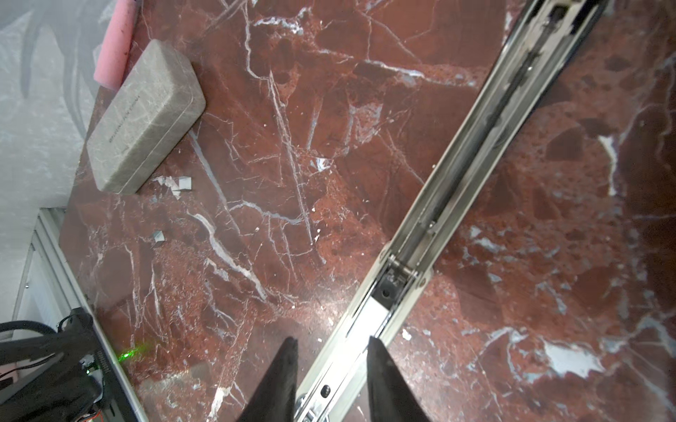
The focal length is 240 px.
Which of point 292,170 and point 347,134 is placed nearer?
point 347,134

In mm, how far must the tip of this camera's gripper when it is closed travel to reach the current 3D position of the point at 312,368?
107

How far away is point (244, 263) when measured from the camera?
0.214m

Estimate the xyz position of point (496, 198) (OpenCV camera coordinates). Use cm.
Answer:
(9.3, -0.7, 13.2)

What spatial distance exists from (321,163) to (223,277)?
13.9 cm

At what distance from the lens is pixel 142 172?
267mm

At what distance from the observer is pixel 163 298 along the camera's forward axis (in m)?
0.266

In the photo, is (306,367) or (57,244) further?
(57,244)

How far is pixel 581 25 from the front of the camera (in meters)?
0.111

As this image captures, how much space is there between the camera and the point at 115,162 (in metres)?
0.249

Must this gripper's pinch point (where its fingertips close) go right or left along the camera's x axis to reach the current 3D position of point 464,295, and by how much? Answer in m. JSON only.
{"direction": "right", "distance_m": 0.080}

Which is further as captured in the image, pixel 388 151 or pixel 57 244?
pixel 57 244

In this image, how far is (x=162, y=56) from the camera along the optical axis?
214 millimetres

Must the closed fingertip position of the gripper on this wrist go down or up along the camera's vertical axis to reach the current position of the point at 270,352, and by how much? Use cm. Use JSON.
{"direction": "down", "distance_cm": 6.0}

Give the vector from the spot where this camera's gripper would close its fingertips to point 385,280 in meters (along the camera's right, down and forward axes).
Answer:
(0.032, -0.015, 0.037)

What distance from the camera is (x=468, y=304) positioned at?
0.451ft

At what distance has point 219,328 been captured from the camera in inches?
8.92

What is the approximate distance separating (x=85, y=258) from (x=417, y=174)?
472 mm

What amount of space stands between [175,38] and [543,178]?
0.351 m

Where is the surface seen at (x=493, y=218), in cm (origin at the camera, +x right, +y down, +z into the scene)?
(9.2, 0.3, 13.3)

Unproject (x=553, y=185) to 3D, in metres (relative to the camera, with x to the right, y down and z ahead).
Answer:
(0.115, -0.013, 0.121)

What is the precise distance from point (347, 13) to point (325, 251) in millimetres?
163

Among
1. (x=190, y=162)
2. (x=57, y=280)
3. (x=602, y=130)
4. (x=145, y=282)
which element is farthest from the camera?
(x=57, y=280)

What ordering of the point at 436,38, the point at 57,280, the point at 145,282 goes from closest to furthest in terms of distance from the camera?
the point at 436,38, the point at 145,282, the point at 57,280

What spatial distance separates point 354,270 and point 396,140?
0.088 m

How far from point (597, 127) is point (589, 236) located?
5.0 centimetres

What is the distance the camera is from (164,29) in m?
0.270
